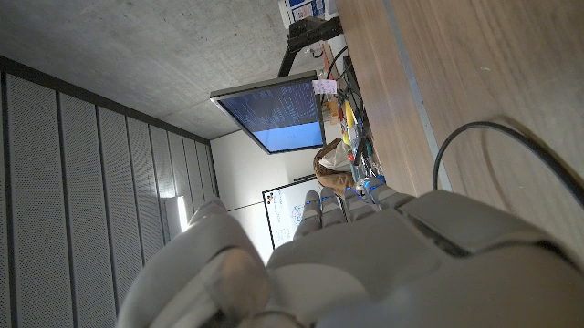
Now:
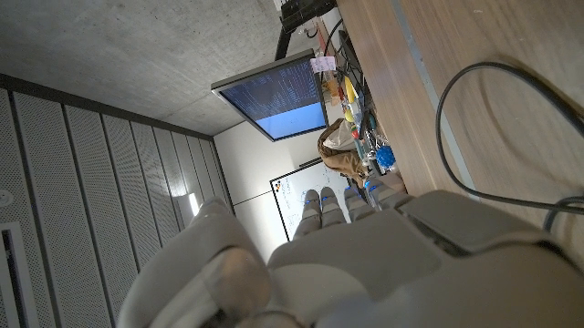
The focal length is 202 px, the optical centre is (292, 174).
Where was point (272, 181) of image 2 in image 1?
[264, 192]
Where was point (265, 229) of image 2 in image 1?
[253, 240]
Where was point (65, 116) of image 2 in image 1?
[58, 105]
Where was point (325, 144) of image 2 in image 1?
[320, 162]
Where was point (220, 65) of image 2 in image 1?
[224, 72]
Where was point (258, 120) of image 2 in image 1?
[256, 132]
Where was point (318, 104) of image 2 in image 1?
[316, 123]
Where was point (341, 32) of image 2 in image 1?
[345, 57]
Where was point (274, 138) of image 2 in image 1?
[270, 151]
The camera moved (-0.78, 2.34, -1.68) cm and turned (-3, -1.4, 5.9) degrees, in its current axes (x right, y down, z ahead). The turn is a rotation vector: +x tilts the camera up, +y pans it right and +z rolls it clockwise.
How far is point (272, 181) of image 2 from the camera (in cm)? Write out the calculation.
In image 1: (264, 192)
Lens distortion: small
Without the rotation = (264, 192) rotated by (3, 1.4, -5.9) degrees = (271, 184)
Shift in y = 184 - 181 = 3 px, too small to triangulate
Depth: about 219.2 cm
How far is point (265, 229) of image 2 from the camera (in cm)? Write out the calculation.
In image 1: (253, 240)
Lens distortion: small
Without the rotation = (253, 240) rotated by (3, 1.4, -5.9) degrees = (265, 232)
Shift in y = 232 - 229 = 3 px, too small to triangulate
Depth: about 242.8 cm
